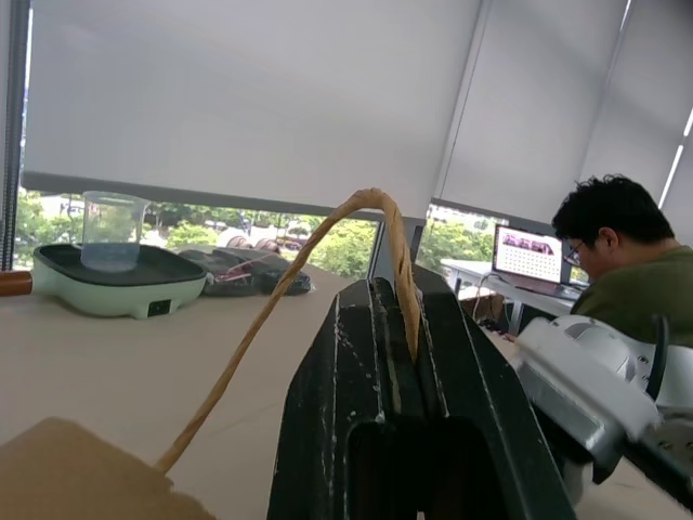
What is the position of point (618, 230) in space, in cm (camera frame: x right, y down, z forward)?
(62.1, -6.3, 97.5)

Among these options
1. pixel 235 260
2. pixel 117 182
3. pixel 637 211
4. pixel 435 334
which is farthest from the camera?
pixel 637 211

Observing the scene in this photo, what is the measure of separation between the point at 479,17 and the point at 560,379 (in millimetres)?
1733

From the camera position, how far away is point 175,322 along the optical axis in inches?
19.88

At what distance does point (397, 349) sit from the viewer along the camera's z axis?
65mm

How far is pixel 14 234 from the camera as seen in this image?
0.663 m

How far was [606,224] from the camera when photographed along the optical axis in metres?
0.984

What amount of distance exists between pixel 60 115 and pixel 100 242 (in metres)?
0.318

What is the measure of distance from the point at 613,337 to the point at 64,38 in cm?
84.2

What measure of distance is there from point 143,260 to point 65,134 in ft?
1.003

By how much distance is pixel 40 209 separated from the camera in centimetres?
72.6

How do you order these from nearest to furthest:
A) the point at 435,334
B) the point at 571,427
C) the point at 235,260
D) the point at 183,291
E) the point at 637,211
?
the point at 435,334
the point at 571,427
the point at 183,291
the point at 235,260
the point at 637,211

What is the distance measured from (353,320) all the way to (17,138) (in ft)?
2.559

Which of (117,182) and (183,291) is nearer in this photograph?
(183,291)

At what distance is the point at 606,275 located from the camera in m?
0.918

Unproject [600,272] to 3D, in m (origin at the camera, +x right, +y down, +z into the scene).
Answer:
(0.592, 0.035, 0.998)

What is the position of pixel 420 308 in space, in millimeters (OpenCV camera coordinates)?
(12, 8, 70)

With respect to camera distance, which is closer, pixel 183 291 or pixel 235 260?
pixel 183 291

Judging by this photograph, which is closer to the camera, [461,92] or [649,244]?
[649,244]

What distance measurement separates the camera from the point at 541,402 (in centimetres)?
16.4

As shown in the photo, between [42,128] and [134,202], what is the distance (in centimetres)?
29.2

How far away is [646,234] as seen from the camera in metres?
0.964

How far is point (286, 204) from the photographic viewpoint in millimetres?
1126
